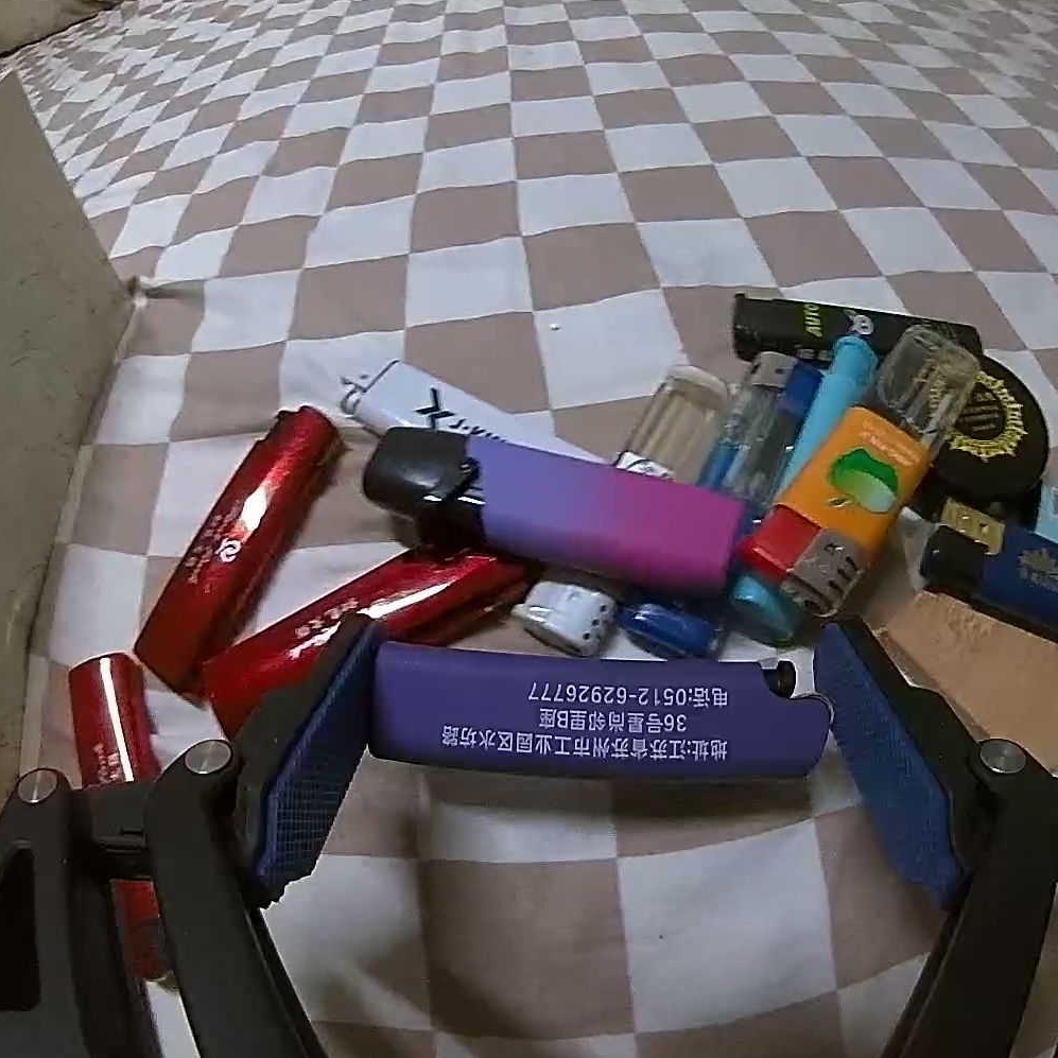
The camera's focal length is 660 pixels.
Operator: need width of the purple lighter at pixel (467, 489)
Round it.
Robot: 2 cm
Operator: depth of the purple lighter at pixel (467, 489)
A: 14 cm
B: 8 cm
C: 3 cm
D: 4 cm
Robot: A
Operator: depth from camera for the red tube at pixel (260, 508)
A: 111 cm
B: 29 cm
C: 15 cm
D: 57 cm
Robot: C
